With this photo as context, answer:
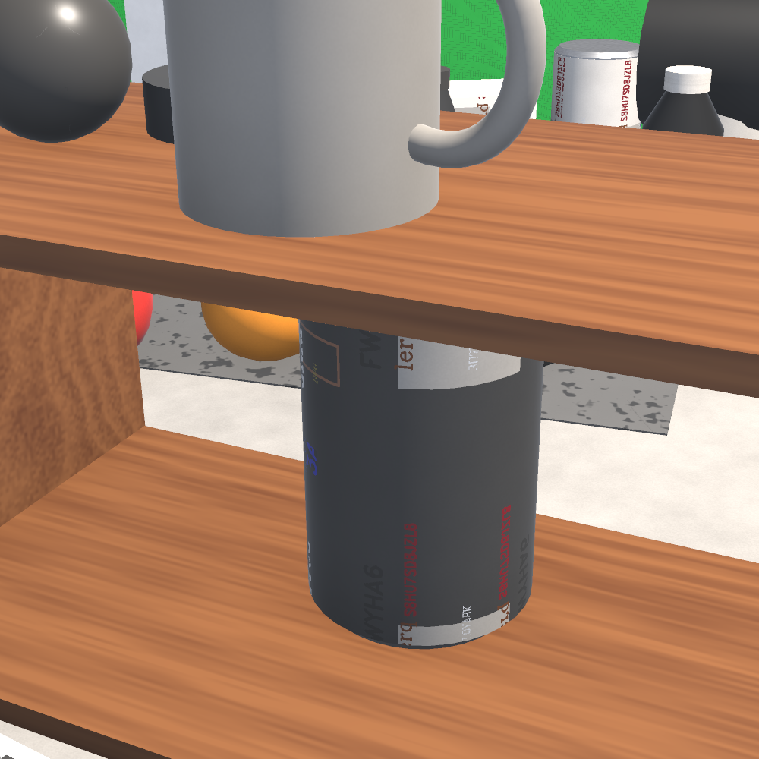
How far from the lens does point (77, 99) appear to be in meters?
0.402

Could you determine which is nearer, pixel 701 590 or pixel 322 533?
pixel 322 533

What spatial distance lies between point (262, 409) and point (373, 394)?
0.831 feet

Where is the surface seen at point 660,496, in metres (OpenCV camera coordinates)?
(0.127, 0.053, 0.553)

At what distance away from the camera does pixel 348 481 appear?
41.0 cm

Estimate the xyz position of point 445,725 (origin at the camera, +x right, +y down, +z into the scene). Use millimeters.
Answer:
(22, 113, 399)

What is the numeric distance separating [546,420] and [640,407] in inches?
2.05

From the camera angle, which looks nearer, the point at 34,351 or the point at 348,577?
the point at 348,577

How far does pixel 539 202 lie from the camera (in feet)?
1.167

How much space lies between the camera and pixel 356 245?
321 mm

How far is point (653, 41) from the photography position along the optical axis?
0.859 metres

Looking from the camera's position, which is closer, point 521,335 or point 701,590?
point 521,335

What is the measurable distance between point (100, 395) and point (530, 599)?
8.82 inches

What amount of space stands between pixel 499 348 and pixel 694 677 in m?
0.196

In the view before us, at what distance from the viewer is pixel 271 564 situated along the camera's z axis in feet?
1.597

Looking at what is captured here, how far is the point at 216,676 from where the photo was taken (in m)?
0.423

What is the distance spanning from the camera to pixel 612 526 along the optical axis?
1.737 ft
